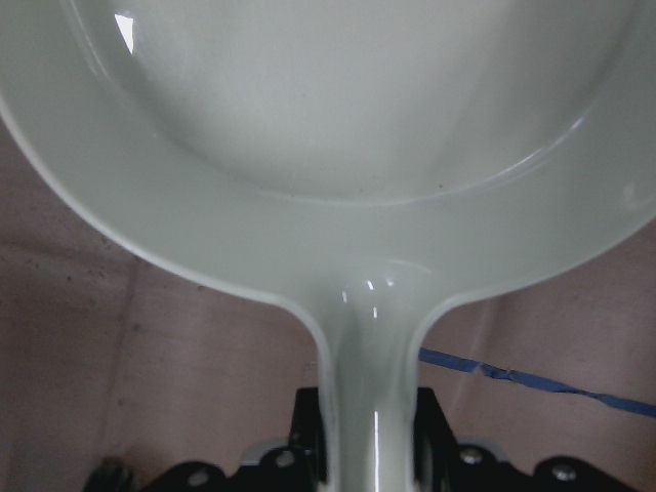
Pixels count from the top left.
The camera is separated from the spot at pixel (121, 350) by 33cm.
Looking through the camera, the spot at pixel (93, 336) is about 33cm away.
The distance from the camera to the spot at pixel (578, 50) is 17cm.
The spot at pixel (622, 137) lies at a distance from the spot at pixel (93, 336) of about 33cm.
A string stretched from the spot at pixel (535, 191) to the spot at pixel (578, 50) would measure 5cm.
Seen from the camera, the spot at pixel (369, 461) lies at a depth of 13cm.
